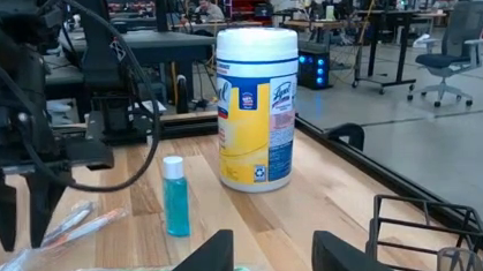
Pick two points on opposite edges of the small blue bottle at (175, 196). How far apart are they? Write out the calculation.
Actual span ≈ 9.3 cm
Opposite edges: (173, 156), (178, 235)
Span in pixels = √((178 - 173)² + (235 - 156)²) = 79 px
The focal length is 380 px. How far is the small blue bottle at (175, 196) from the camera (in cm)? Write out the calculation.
Depth = focal length × actual span / span in pixels = 380 × 9.3 / 79 = 44.7 cm
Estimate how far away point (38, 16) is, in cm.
37.4
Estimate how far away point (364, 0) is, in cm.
475.1
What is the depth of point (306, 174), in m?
0.590
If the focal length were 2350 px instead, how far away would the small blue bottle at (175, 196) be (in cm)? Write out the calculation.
Depth = focal length × actual span / span in pixels = 2350 × 9.3 / 79 = 276.6 cm
